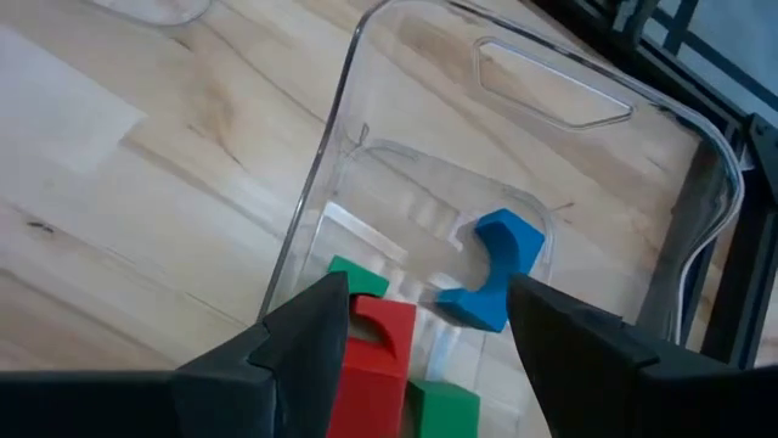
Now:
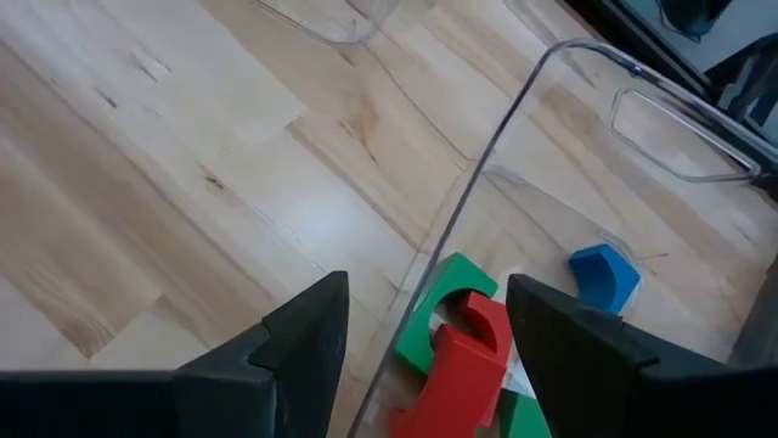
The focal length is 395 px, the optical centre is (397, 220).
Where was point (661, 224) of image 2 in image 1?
[571, 168]
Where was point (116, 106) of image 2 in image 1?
out of view
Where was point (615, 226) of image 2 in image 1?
[522, 181]
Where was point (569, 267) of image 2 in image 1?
[477, 236]
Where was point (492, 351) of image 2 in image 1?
[392, 356]
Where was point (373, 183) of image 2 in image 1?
[240, 187]
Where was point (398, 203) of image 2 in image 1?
[273, 206]
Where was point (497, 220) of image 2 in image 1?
[391, 201]
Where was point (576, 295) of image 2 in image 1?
[488, 263]
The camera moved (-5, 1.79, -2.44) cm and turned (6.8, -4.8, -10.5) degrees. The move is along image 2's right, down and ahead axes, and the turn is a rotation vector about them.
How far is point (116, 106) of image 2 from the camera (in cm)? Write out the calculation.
Same point in image 1: out of view, so can't triangulate
Depth ≈ 22.1 cm
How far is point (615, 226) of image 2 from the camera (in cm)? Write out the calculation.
Same point in image 1: (522, 181)
Lens distortion: small
Corrected for the turn = (522, 181) rotated by (-6.8, 4.8, 10.5) degrees = (560, 254)
Shift in x = 560 − 615 = -55 px
Pixels from centre = 560 − 397 = 163 px
Depth = (focal length × move right − pixels from centre × move ahead) / shift = (395 × (-5) − 163 × (-2.44)) / (-55) = (-1975 − (-397.72)) / (-55) = -1577.28 / (-55) = 28.7 cm
